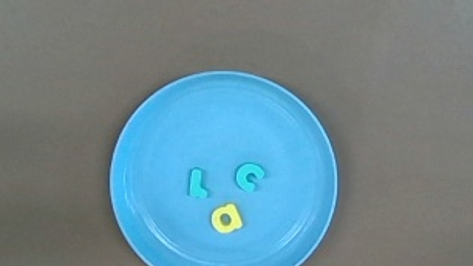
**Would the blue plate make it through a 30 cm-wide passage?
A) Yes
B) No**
A

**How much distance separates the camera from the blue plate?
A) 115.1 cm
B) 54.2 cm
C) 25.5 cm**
B

